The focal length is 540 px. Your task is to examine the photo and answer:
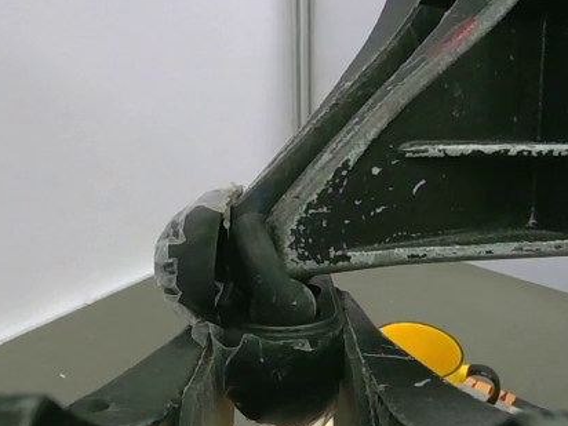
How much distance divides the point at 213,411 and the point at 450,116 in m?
0.08

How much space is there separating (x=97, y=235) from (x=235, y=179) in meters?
0.28

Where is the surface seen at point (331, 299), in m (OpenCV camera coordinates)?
(0.010, 0.019, 0.117)

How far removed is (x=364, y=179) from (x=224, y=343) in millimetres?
43

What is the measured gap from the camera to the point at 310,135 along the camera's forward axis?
0.12 meters

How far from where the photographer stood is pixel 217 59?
2.863 ft

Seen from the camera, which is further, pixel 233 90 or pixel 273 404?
pixel 233 90

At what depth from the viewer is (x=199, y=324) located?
110mm

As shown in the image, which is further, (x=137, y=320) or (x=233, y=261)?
(x=137, y=320)

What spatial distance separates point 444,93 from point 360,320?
0.172 ft

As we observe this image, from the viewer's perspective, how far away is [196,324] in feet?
0.36

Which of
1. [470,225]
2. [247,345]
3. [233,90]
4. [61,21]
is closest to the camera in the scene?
[247,345]

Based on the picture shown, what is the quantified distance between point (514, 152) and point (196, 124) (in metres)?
0.78

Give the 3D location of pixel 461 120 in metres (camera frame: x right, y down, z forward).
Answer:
(0.039, -0.020, 0.120)

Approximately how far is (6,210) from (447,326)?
573 mm

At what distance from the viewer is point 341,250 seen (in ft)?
0.36

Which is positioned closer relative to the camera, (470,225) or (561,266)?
(470,225)

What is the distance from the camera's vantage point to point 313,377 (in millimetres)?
103

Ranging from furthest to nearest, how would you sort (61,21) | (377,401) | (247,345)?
(61,21) → (247,345) → (377,401)

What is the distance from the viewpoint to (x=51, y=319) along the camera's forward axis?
2.398 feet

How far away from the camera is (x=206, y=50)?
0.85 meters

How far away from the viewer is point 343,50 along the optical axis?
953 millimetres

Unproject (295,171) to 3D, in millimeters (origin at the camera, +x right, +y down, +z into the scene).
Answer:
(3, -9, 118)
